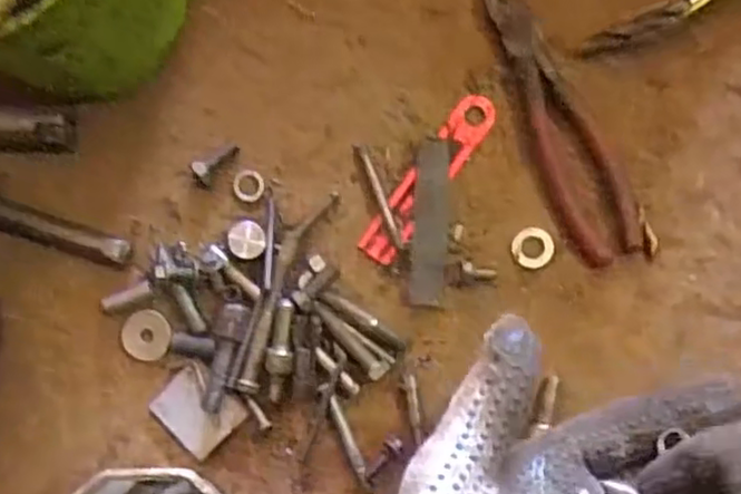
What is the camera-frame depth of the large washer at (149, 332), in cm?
47.0
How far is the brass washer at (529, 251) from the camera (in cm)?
44.0
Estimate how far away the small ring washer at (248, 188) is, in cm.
46.4
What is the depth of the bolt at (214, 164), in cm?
46.5
